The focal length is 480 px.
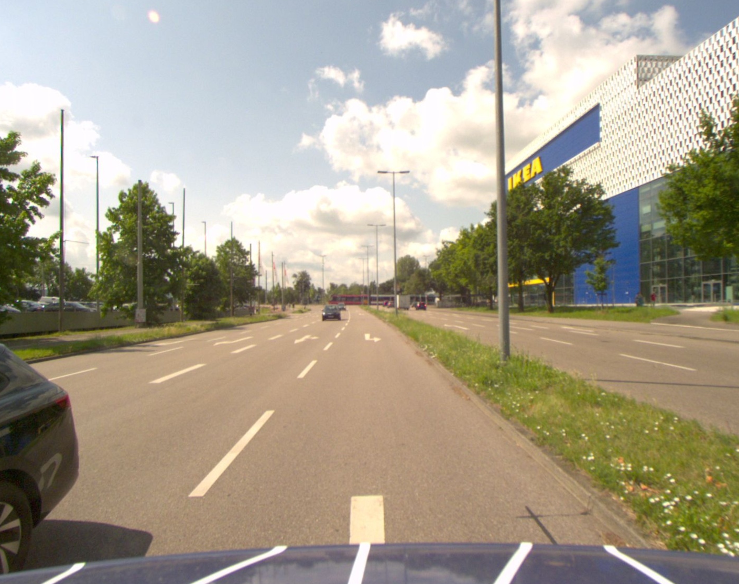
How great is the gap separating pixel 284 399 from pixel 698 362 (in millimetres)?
11190

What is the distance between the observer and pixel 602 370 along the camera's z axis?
1098 centimetres

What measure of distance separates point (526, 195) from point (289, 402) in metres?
49.0

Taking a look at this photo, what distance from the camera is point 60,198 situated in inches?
933

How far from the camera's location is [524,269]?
59680 millimetres

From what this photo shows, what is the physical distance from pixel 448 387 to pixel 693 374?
19.4 feet

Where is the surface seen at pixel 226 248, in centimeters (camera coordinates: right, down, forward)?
(-1831, -545, 6082)

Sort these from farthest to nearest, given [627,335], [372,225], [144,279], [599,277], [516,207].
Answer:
[372,225], [516,207], [599,277], [144,279], [627,335]

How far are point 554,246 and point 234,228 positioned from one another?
35609 mm

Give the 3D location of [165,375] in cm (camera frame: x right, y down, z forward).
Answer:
(-503, 205, 1162)

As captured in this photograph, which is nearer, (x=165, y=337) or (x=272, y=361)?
(x=272, y=361)

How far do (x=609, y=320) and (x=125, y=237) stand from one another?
3468 cm

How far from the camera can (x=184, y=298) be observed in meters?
40.0

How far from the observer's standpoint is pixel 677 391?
837 centimetres

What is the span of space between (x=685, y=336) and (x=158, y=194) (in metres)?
33.2

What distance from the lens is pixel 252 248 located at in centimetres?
6442

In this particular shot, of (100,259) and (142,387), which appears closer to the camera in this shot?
(142,387)

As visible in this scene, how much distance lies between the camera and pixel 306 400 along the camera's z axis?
8139 mm

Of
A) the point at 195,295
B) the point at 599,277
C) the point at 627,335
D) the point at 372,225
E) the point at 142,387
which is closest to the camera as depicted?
the point at 142,387

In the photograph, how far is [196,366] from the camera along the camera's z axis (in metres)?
13.1

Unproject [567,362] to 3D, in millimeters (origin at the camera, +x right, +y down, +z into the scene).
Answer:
(5059, 1814, 12206)

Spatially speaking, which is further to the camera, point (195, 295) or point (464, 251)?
point (464, 251)

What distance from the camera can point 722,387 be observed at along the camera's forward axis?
29.2 feet
